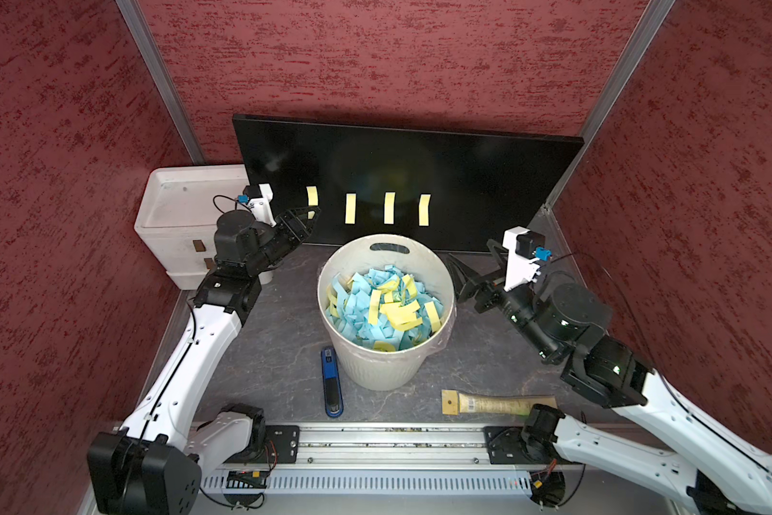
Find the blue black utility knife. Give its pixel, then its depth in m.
(330, 368), 0.830 m
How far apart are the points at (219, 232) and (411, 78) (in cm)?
66.5
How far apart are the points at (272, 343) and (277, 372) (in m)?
0.076
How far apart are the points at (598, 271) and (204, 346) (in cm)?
105.2
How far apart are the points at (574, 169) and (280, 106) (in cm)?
94.9
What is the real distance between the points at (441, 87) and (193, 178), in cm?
71.1
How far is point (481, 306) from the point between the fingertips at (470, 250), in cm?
10.8
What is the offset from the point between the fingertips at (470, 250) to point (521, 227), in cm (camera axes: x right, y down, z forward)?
4.9, -3.9, -9.5
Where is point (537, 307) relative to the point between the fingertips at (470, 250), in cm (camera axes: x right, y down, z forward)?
6.7, 7.7, -10.4
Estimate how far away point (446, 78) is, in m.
0.927
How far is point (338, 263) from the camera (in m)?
0.720
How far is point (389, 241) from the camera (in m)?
0.759
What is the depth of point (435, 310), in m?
0.720
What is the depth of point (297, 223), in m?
0.650
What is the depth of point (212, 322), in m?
0.497
